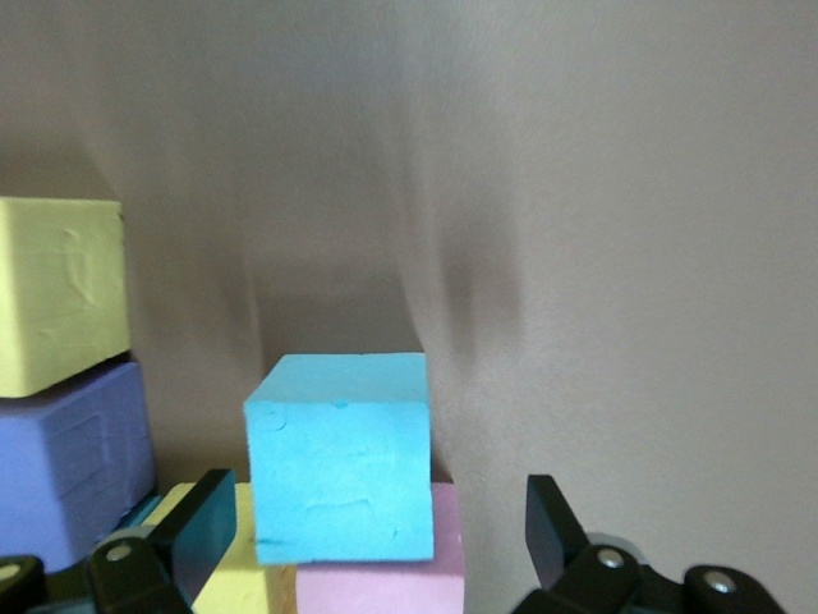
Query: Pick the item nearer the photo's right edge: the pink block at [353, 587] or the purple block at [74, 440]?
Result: the pink block
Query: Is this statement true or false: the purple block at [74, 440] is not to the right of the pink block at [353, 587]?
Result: true
